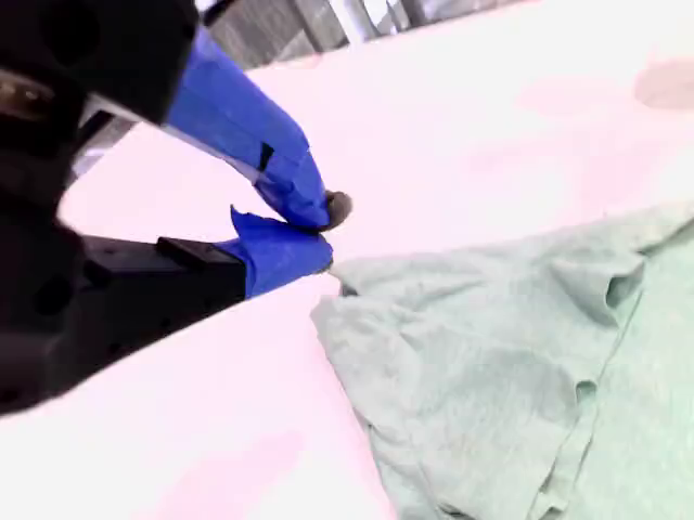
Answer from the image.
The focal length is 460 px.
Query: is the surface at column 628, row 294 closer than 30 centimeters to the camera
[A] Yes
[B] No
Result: A
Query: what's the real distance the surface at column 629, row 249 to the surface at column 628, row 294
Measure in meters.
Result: 0.019 meters
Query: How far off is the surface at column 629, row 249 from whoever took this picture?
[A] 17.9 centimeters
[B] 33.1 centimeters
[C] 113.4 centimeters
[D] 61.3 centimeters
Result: A
